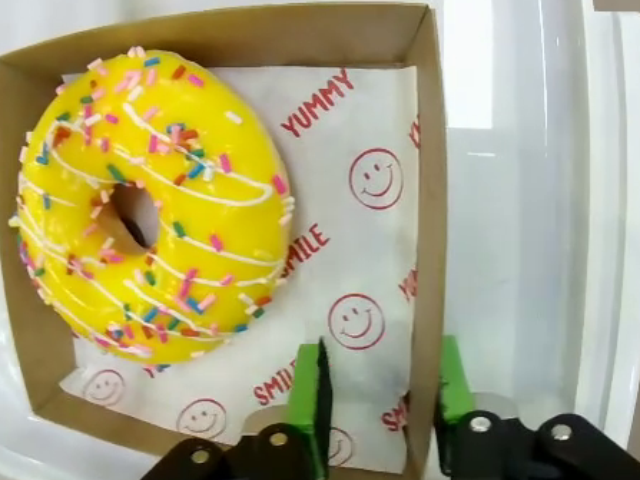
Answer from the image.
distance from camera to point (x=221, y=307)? 13.8 cm
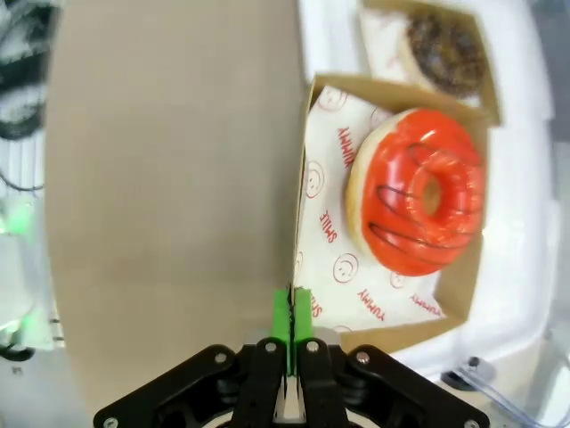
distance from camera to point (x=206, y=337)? 27.5 cm
